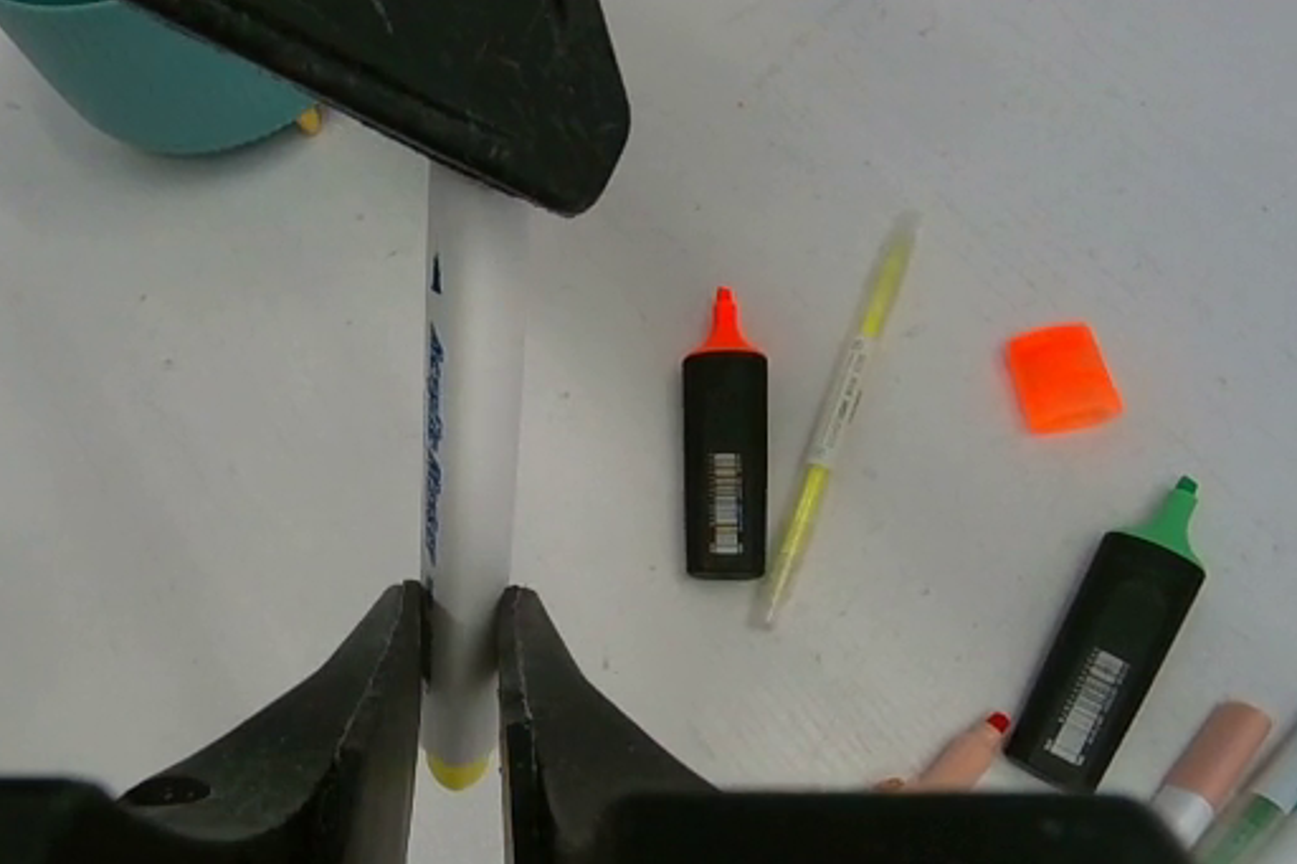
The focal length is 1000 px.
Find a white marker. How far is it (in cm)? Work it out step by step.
Position in the image: (459, 442)
Endpoints: (424, 477), (516, 479)
Apparent size = √((516 − 424)² + (479 − 477)²) = 92 px
True size ≈ 1.3 cm
Depth = focal length × true size ÷ apparent size = 1000 × 1.3 ÷ 92 = 14.1 cm
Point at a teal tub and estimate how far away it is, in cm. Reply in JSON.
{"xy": [138, 46], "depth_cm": 33.6}
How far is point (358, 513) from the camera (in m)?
0.344
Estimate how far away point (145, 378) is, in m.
0.381
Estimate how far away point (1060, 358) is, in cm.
30.5
